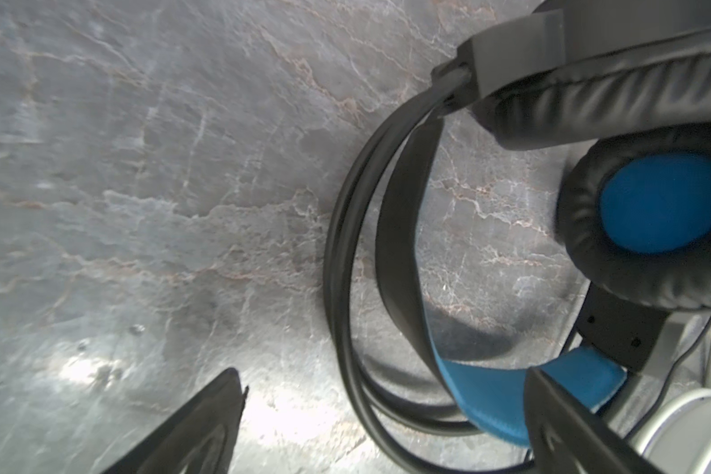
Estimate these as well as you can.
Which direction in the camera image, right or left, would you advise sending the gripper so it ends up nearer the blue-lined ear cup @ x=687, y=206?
Right.
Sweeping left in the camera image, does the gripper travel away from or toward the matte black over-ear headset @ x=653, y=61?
Away from.
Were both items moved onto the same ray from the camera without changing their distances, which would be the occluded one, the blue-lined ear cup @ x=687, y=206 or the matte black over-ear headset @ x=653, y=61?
The blue-lined ear cup.
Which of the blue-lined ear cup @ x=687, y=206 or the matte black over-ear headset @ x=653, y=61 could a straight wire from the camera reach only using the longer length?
The blue-lined ear cup.
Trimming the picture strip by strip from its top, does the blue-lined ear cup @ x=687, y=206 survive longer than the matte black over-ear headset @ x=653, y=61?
Yes.
